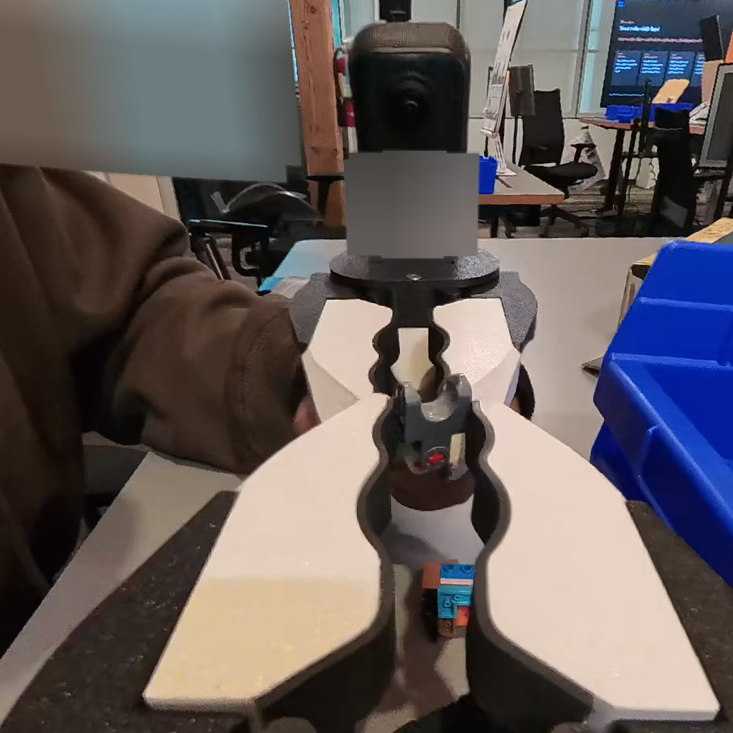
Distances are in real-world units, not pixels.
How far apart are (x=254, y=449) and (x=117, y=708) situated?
0.290 m

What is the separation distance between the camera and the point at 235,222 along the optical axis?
0.764 m

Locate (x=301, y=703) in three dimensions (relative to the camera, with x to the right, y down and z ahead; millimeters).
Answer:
(-8, 40, 62)

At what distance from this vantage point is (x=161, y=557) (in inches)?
3.26

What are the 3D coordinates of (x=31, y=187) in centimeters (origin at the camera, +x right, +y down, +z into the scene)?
(-18.8, -9.8, 35.9)

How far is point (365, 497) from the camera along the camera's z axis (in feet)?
0.308

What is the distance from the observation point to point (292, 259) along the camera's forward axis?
83.6cm

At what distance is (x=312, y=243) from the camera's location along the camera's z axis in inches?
35.96

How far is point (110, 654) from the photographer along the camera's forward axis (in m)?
0.068

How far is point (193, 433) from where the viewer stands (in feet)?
1.197

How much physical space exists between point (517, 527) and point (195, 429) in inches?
12.19

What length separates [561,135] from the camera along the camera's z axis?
4637mm

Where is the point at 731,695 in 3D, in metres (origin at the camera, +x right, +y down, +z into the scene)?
(0.043, 0.039, 0.055)

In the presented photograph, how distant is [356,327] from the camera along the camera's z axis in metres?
0.195
